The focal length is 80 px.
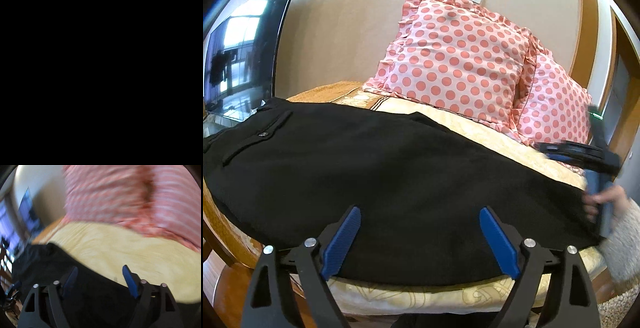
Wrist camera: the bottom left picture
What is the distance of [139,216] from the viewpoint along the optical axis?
0.717 ft

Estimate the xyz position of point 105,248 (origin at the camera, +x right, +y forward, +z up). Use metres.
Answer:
(0.010, 0.167, -0.003)

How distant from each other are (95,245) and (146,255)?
11.2 centimetres

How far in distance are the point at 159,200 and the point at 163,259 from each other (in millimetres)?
247

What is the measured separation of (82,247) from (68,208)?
0.34 m

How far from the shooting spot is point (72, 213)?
0.40m

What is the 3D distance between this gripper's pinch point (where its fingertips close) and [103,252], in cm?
3.9

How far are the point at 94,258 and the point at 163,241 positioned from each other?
171 millimetres

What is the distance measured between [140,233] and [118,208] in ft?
0.47

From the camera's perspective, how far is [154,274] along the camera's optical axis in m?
0.10

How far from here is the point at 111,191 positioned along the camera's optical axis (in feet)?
0.78

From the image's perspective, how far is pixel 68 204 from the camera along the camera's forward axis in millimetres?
369

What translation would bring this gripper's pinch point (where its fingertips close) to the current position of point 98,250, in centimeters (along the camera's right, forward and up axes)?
(-0.6, 3.6, 2.8)

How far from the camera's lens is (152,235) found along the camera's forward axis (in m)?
0.17

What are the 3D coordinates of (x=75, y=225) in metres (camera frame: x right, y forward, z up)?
(-0.096, 0.277, 0.081)

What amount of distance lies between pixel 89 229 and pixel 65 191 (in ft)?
1.65

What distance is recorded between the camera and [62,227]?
0.29 m

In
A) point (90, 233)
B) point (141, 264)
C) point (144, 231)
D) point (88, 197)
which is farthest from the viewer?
point (88, 197)

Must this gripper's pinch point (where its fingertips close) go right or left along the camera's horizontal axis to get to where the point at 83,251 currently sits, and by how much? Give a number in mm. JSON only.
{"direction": "left", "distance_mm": 39}

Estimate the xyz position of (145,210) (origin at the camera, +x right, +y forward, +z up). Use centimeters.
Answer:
(16.0, 22.0, 12.9)

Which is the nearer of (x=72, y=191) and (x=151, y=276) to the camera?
(x=151, y=276)

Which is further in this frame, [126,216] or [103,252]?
[126,216]

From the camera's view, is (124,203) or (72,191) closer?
(124,203)

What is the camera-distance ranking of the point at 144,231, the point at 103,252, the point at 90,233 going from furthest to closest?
the point at 90,233
the point at 144,231
the point at 103,252

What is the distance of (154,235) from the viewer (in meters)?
0.17

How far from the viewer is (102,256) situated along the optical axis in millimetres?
151

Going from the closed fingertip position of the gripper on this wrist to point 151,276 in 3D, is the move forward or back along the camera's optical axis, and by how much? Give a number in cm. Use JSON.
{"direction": "back", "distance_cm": 2.6}
